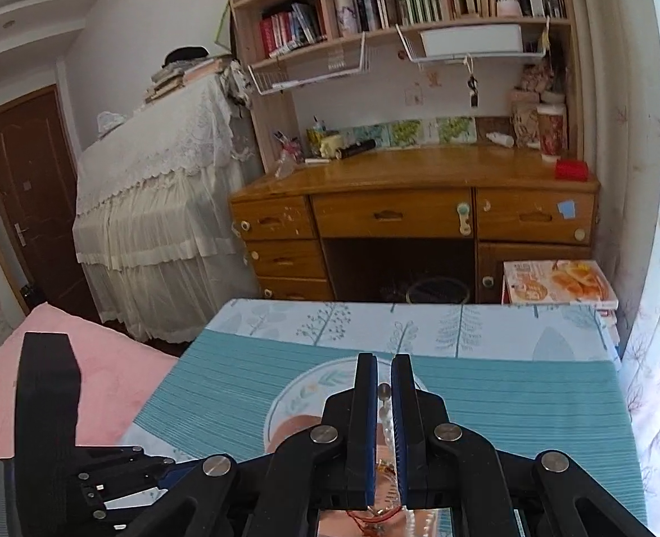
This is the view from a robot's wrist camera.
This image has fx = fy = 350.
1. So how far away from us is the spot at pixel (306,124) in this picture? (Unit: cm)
151.6 centimeters.
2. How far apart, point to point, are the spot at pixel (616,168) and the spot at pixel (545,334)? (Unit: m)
0.602 meters.
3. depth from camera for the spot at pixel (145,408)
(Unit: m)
0.490 meters.
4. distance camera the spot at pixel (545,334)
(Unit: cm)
42.1 centimeters.
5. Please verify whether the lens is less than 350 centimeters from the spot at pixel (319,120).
Yep.
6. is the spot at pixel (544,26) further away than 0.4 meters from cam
Yep.
